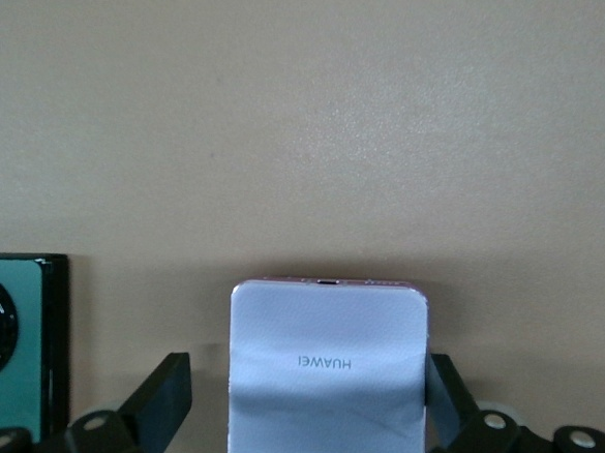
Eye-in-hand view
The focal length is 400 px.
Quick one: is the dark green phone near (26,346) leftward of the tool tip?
yes
